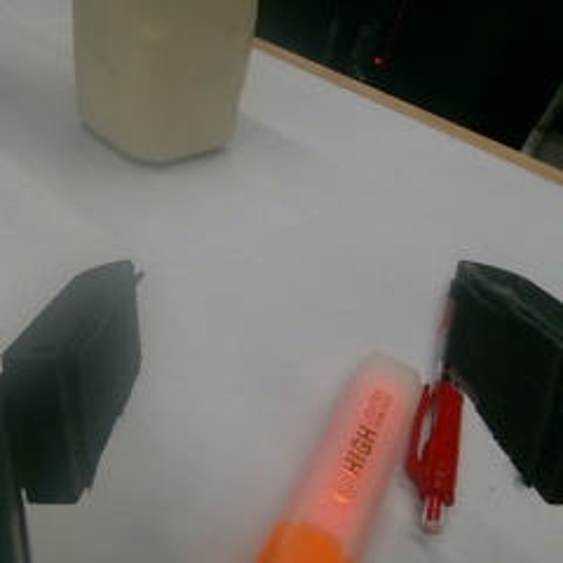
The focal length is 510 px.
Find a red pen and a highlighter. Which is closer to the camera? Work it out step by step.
Red pen: pixel (430, 460), depth ≈ 16.6 cm
Highlighter: pixel (320, 533), depth ≈ 13.5 cm
Depths: 13.5 < 16.6
Closer: highlighter
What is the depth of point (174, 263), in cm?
23.5
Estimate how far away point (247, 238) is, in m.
0.26
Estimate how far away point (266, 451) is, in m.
0.17
